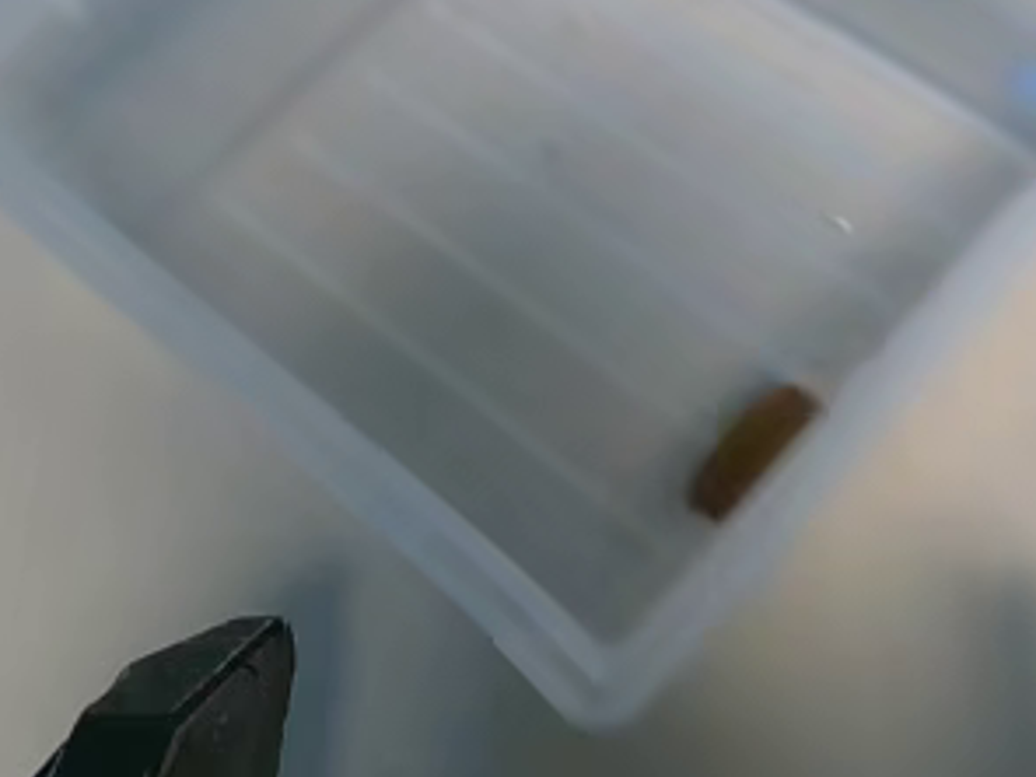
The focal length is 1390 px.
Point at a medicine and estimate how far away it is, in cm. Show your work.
Position in the image: (747, 446)
Edge pixels: (696, 508), (801, 386)
Span in pixels = √((801 − 696)² + (508 − 386)²) = 161 px
Actual span ≈ 2.0 cm
Depth = focal length × actual span / span in pixels = 1390 × 2.0 / 161 = 17.3 cm
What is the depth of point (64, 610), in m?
0.171
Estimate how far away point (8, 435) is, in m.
0.183
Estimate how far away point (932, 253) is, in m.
0.171
